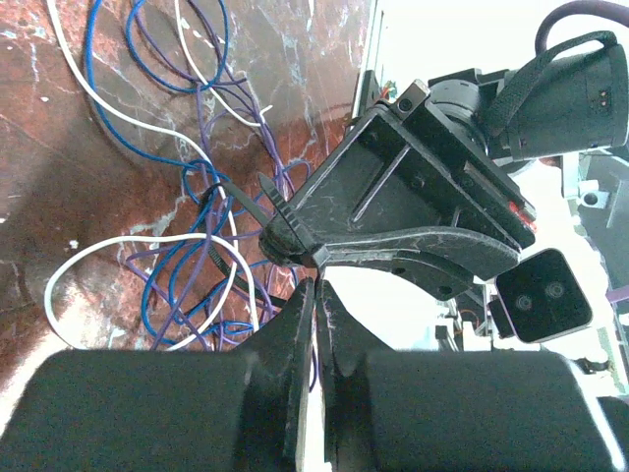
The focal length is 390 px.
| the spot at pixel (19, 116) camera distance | 13 centimeters |
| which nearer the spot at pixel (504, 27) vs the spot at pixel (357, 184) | the spot at pixel (357, 184) |
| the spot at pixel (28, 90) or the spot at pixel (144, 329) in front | the spot at pixel (28, 90) |
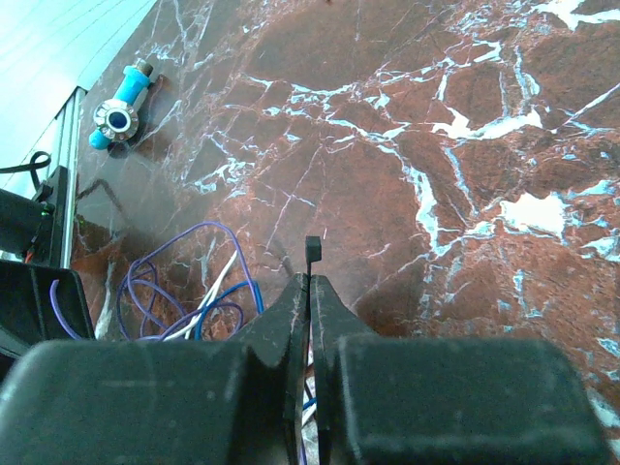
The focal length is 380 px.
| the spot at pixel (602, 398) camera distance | 10 centimeters |
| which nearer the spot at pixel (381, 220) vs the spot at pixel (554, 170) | the spot at pixel (554, 170) |
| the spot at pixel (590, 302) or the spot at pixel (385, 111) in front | the spot at pixel (590, 302) |
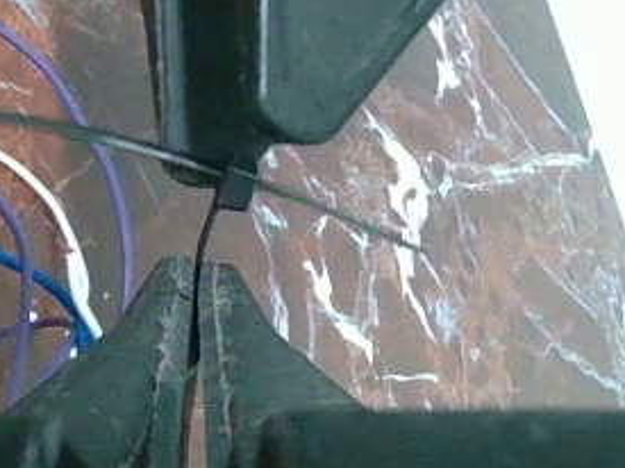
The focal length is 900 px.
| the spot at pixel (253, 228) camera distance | 28 centimeters |
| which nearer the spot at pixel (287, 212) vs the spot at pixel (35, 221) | the spot at pixel (35, 221) |
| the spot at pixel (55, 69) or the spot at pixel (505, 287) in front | the spot at pixel (55, 69) |
